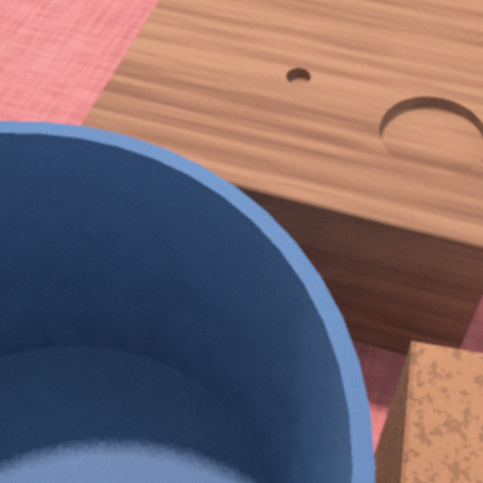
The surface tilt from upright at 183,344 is 4°.
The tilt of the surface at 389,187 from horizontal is 0°.
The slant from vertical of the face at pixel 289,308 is 2°.
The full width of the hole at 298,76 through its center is 0.7 cm.
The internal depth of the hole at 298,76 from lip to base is 0.3 cm.
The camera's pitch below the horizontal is 54°.
